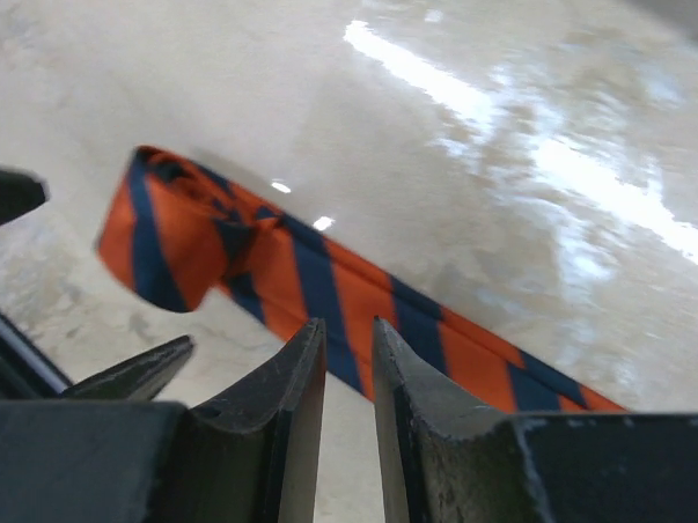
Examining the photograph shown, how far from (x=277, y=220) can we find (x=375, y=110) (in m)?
0.069

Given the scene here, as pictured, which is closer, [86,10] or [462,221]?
[462,221]

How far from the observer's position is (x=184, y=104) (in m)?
0.244

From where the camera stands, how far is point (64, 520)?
29 millimetres

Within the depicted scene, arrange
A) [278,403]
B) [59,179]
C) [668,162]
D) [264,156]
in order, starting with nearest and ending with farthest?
[278,403] → [668,162] → [264,156] → [59,179]

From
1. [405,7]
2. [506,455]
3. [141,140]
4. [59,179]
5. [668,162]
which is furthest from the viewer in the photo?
[59,179]

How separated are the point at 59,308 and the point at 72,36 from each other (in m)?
0.168

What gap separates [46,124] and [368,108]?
0.690ft

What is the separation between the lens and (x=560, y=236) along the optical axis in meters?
0.186

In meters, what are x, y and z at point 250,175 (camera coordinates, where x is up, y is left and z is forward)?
(0.044, 0.050, 0.234)

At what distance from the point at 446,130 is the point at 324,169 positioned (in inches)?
2.33

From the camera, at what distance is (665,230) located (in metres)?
0.172

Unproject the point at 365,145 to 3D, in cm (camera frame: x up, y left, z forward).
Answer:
(5.3, -0.7, 21.1)

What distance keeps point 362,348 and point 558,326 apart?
0.086m

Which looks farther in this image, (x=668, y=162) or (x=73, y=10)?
(x=73, y=10)

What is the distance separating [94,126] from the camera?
0.268 m

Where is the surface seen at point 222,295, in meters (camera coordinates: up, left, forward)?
(-0.019, 0.069, 0.249)

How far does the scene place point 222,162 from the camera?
9.42 inches

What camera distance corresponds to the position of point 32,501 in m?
0.029

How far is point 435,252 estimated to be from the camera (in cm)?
20.5

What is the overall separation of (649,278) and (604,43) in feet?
0.301

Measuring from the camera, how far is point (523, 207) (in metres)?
0.190

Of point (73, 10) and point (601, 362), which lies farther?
point (73, 10)
